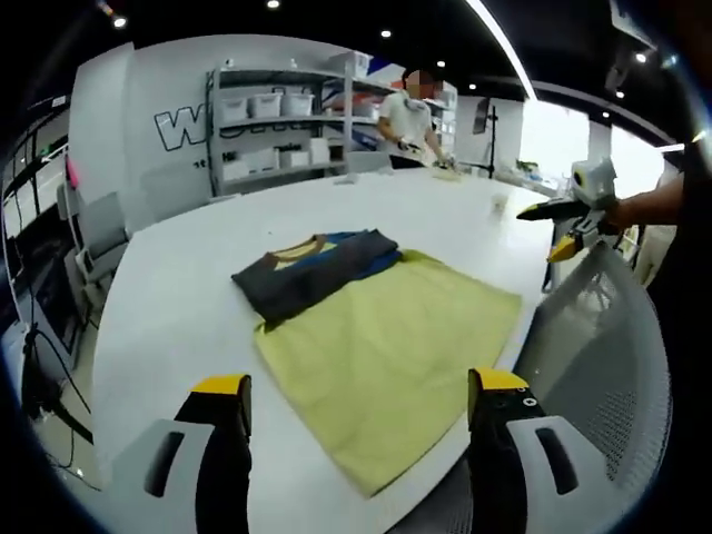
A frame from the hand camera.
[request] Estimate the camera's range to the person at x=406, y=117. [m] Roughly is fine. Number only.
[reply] 1.59
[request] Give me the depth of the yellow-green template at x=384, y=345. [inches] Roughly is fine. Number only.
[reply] 11
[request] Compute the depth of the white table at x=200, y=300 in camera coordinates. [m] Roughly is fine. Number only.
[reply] 0.33
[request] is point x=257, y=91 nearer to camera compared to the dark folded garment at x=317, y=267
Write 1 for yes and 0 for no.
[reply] 0
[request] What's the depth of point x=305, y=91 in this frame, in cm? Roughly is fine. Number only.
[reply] 244
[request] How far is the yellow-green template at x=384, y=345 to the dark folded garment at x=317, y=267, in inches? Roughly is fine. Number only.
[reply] 7
